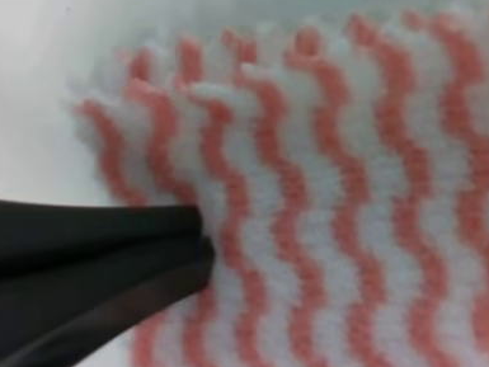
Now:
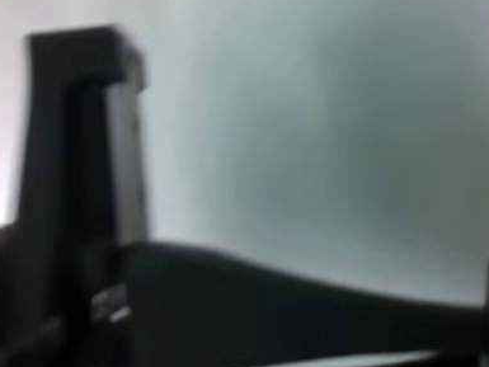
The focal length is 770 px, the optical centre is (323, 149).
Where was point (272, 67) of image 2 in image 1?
out of view
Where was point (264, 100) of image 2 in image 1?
out of view
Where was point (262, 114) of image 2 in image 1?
out of view
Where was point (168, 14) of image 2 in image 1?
out of view
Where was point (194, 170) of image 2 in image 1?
out of view
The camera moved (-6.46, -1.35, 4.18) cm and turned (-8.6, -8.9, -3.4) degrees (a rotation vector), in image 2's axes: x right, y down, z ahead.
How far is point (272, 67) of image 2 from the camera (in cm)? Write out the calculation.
Same point in image 1: out of view, so can't triangulate
Depth ≈ 18.8 cm
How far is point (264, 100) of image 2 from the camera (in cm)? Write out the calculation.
Same point in image 1: out of view, so can't triangulate
Depth ≈ 19.1 cm
